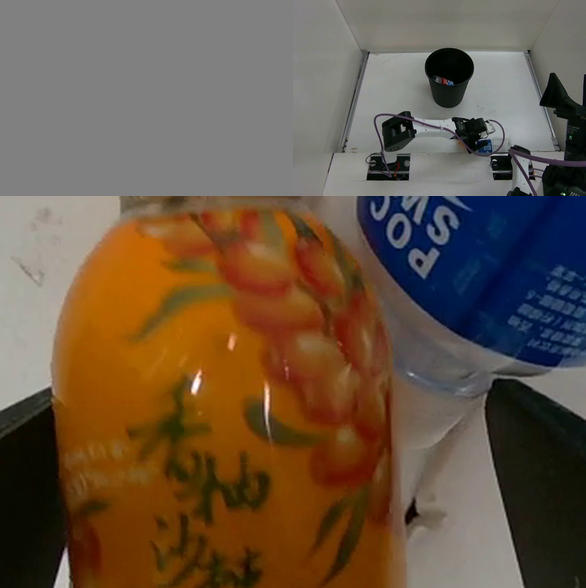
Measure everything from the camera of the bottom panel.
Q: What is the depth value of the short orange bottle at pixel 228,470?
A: Somewhere near 99 mm.
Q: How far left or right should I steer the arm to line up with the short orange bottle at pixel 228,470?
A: 9 mm to the left or so.
